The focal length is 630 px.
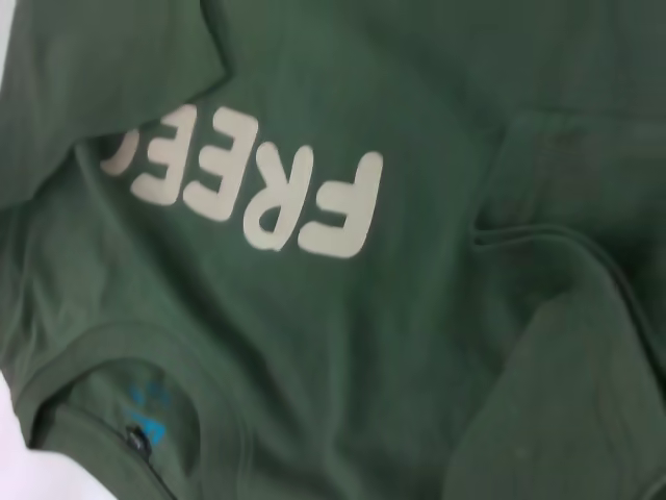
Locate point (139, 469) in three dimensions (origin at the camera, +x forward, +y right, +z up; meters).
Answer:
(0.318, -0.100, -0.108)

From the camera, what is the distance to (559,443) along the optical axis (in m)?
0.206

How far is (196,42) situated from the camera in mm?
333

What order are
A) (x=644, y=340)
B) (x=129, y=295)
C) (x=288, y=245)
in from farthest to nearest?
(x=129, y=295), (x=288, y=245), (x=644, y=340)

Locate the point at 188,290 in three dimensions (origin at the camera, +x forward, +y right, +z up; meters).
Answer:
(0.310, -0.074, -0.018)

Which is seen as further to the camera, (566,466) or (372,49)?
(372,49)

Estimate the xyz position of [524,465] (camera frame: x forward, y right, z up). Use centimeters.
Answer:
(20.9, 6.1, -7.0)

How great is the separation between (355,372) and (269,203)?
0.302 feet

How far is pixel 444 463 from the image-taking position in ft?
0.766

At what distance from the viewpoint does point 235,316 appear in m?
0.298

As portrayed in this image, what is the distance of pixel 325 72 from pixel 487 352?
0.484 feet

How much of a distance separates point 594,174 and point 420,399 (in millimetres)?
104

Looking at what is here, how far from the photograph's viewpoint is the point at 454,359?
0.237 metres

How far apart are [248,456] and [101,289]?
0.134 m

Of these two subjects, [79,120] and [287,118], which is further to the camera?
[79,120]

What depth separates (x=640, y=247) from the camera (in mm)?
209

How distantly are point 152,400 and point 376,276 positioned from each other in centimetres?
13.7

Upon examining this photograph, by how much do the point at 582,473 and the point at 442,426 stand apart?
0.049m

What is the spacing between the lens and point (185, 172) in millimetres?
331

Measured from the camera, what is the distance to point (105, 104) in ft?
1.156

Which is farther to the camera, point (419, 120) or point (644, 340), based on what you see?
point (419, 120)

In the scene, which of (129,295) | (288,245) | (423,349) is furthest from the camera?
(129,295)

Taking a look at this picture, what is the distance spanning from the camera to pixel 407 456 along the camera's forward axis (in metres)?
0.233
